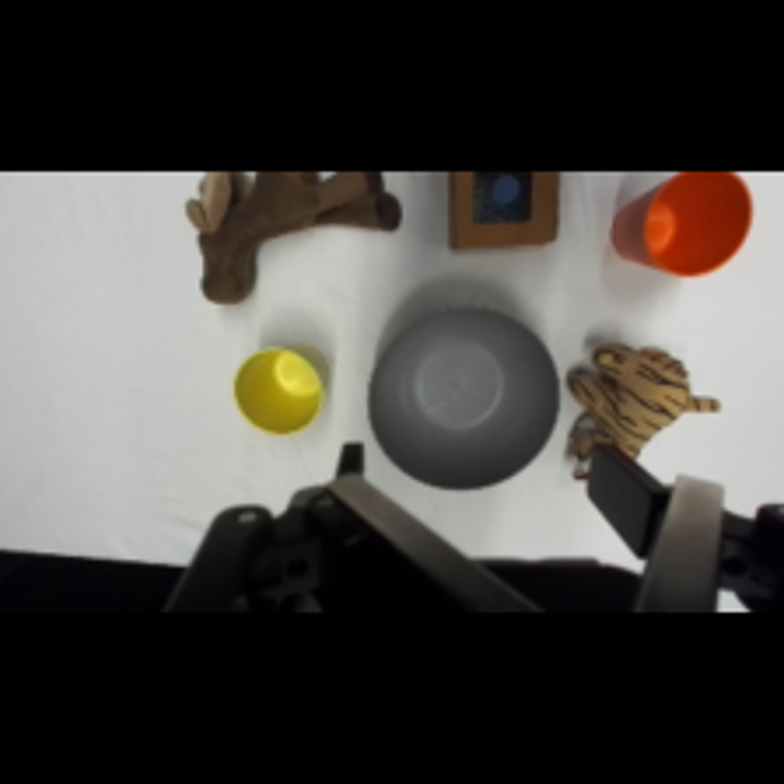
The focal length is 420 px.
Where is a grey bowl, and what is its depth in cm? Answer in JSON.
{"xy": [463, 397], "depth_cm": 44.9}
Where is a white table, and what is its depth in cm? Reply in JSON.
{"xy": [106, 351], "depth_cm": 45.2}
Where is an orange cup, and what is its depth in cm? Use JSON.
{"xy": [684, 222], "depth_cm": 38.7}
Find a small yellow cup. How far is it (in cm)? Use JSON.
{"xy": [278, 390], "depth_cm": 44.4}
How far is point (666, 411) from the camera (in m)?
0.384
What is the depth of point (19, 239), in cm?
42.2
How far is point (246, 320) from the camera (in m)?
0.437
